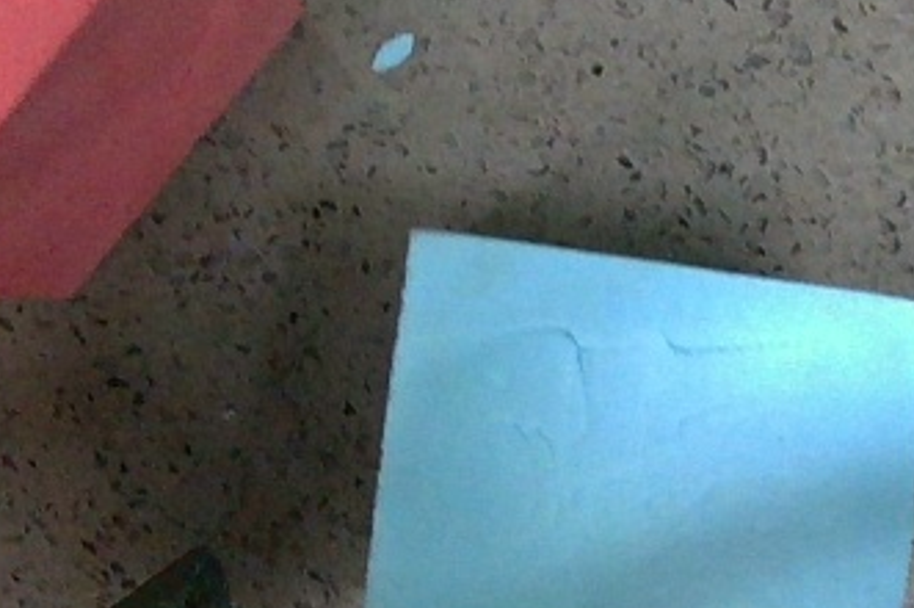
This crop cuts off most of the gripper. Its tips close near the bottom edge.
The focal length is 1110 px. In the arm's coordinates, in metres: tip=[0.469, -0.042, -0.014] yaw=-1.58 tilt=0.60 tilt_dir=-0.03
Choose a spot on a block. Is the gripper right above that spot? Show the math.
Block: pixel (647, 518)
Where the gripper would land: (668, 577)
Offset right in the image ≈ -0.003 m
Offset up in the image ≈ 0.006 m
Image right, in the arm's axes = (cos(yaw), sin(yaw)) = (cos(-1.58), sin(-1.58)) = (-0.009, -1.000)
Image up, in the arm's axes = (-sin(yaw), cos(yaw)) = (1.000, -0.009)
Move = offset right * image right + offset up * image up = -0.003 * (-0.009, -1.000) + 0.006 * (1.000, -0.009) = (0.006, 0.003) m
Target = tip + move = (0.469, -0.042) + (0.006, 0.003) = (0.475, -0.039) m
Distance to move = sqrt(0.006^2 + 0.003^2) = 0.007 m
Lined up (within 0.02 m)? 0.007 < 0.02, so yes
